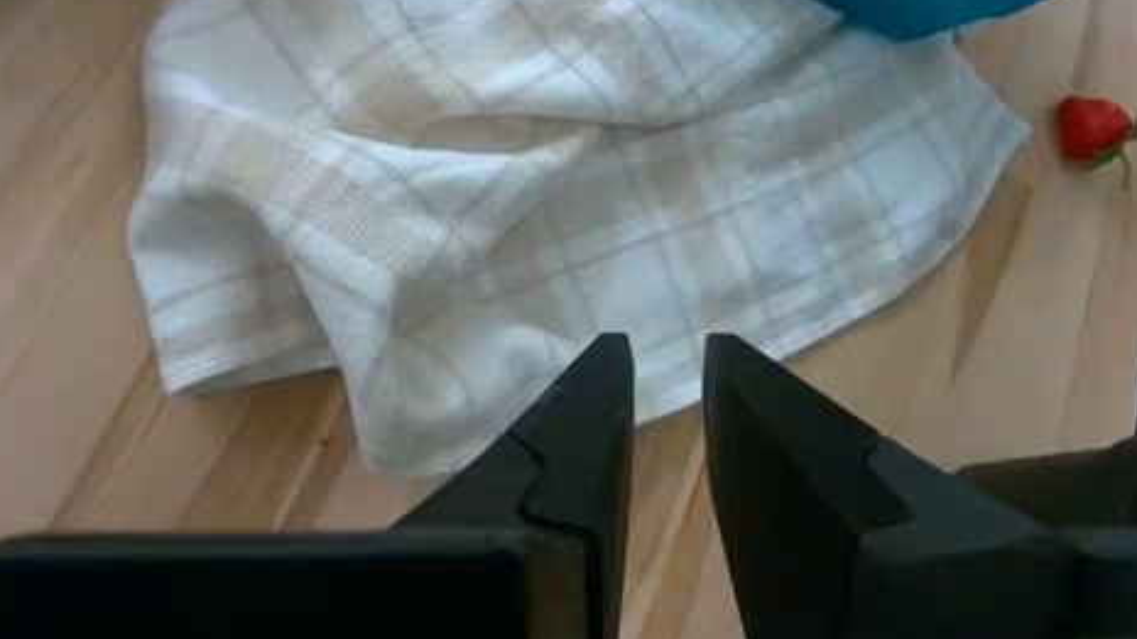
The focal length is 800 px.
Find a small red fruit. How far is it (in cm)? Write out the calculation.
Location: (1101, 128)
Edge pixels: (1085, 165), (1111, 101)
Span in pixels = sqrt((1111 - 1085)^2 + (165 - 101)^2) = 69 px
Actual span ≈ 3.4 cm
Distance from the camera = focal length * actual span / span in pixels = 800 * 3.4 / 69 = 39.4 cm
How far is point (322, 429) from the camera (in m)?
0.25
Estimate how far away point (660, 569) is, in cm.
28.9
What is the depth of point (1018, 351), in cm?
37.8
